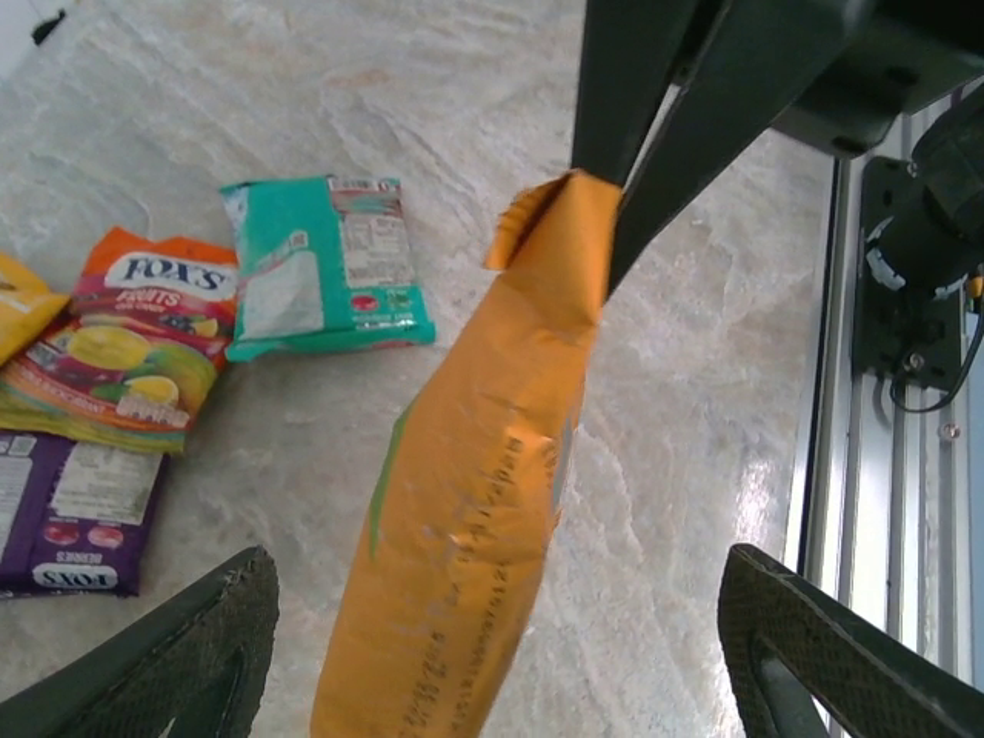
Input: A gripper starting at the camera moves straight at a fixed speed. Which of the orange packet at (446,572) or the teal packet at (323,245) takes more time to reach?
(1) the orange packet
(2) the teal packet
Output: 2
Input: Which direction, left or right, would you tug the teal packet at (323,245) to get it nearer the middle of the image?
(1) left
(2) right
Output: 2
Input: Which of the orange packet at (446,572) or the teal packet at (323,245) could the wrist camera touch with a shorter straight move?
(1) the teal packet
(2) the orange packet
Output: 2
